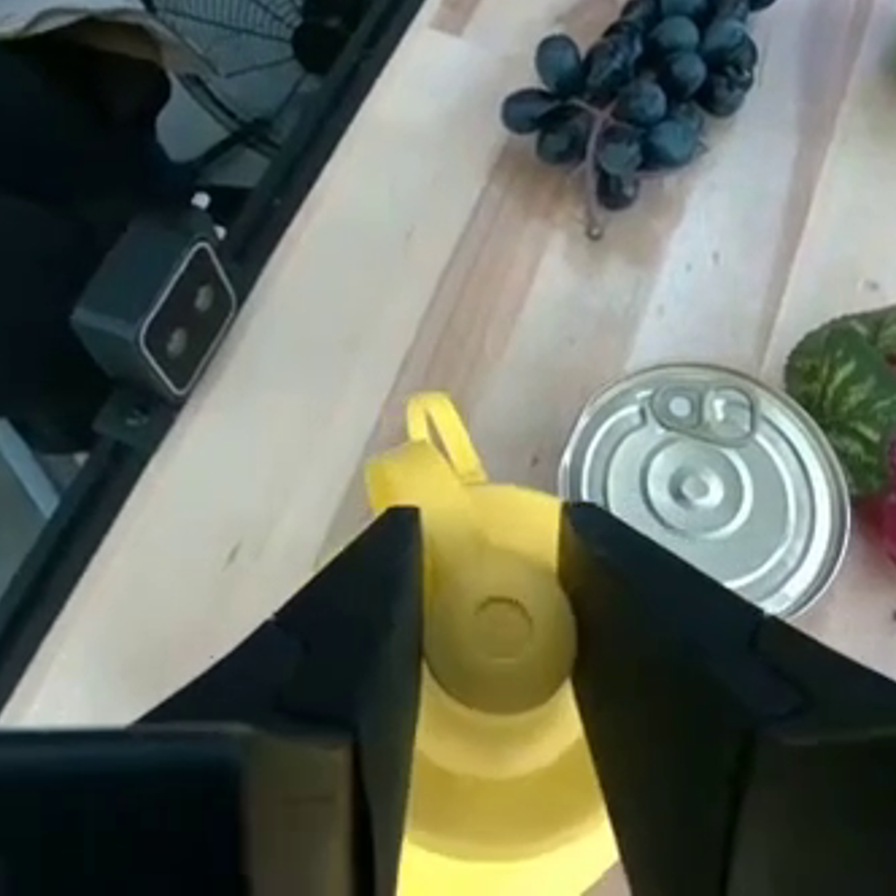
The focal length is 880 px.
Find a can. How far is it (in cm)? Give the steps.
Pixel: (703, 454)
Endpoints: (592, 400), (846, 543)
Apparent size = sqrt((846 - 592)^2 + (543 - 400)^2) = 291 px
Actual size: about 8.4 cm
Depth = focal length * actual size / apparent size = 880 * 8.4 / 291 = 25.4 cm
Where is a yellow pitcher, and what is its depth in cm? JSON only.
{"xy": [511, 837], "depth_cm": 10.7}
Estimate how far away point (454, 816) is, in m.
0.107
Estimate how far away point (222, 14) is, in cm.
110.8
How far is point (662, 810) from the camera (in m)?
0.075
